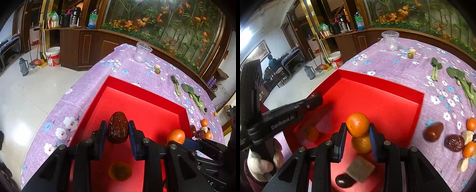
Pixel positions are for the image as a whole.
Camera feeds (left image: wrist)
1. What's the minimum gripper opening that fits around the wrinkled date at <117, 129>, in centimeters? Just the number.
2.6
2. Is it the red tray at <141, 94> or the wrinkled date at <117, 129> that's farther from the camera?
red tray
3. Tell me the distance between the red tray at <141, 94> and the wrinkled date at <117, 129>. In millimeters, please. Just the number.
138
